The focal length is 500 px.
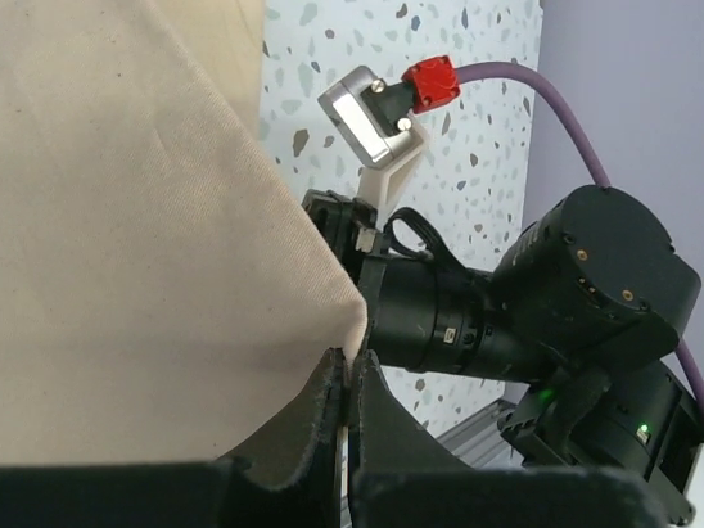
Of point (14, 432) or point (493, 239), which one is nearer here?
point (14, 432)

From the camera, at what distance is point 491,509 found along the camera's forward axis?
0.03 m

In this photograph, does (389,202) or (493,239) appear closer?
(389,202)

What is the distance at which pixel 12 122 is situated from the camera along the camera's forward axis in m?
0.17

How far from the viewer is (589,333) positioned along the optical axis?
0.648ft

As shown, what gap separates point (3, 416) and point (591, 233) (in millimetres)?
219

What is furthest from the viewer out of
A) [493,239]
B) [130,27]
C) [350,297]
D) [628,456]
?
[493,239]

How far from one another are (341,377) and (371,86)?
0.14 metres

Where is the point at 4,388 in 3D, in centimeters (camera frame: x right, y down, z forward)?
(-11.8, 4.2, 17.5)

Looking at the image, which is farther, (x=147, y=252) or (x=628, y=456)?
(x=628, y=456)

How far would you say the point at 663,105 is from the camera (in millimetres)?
615

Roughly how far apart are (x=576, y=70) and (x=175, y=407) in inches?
28.16

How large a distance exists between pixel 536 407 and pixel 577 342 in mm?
48

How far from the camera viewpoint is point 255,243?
0.15 meters

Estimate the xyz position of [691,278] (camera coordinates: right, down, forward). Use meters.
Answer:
(0.133, 0.005, 0.187)

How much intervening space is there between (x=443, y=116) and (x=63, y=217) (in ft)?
1.49

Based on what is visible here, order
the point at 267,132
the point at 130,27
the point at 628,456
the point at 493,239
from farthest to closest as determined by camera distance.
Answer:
the point at 493,239, the point at 267,132, the point at 628,456, the point at 130,27

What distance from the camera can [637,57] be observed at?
629 mm

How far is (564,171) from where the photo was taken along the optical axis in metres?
0.70

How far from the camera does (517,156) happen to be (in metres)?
0.69

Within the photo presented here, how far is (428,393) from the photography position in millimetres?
627

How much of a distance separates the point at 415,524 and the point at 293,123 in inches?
16.02

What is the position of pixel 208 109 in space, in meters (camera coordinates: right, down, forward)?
(-0.045, -0.049, 0.161)
